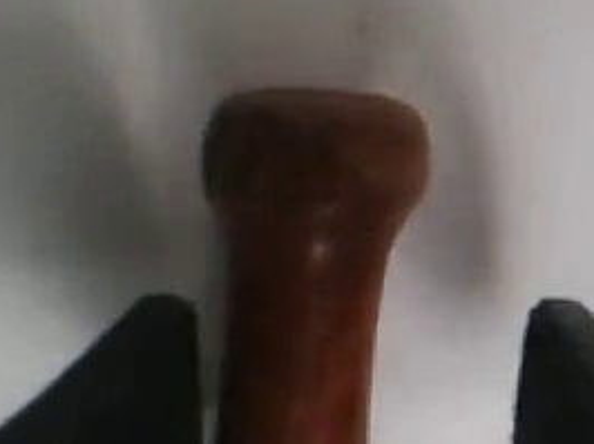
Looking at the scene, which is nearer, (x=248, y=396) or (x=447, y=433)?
(x=248, y=396)

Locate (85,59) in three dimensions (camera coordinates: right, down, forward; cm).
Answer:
(-2.4, -1.9, 12.6)

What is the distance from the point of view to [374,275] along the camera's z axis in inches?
4.54

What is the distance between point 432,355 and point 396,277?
0.037 feet

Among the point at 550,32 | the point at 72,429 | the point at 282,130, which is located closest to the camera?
the point at 72,429

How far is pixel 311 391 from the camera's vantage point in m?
0.114

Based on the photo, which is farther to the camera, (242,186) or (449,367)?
(449,367)

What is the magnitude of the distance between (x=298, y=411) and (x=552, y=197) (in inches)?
1.75

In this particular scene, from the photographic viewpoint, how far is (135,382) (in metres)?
0.097

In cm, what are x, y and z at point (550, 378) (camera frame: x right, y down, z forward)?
(2.4, 1.5, 10.4)

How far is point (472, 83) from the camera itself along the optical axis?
132 millimetres

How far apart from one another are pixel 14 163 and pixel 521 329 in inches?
2.55

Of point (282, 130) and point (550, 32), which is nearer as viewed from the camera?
point (282, 130)

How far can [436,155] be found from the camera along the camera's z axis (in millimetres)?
133

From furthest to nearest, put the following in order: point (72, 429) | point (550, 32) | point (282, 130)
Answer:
point (550, 32) > point (282, 130) > point (72, 429)

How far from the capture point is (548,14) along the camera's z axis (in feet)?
0.429

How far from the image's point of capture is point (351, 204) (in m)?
0.111

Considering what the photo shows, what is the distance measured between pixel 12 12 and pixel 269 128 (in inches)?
1.37

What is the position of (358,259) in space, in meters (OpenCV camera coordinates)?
(0.006, 0.004, 0.113)

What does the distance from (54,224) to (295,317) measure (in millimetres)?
34

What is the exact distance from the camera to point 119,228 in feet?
0.428

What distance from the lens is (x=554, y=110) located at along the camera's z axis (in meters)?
0.134

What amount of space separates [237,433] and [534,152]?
0.164 feet
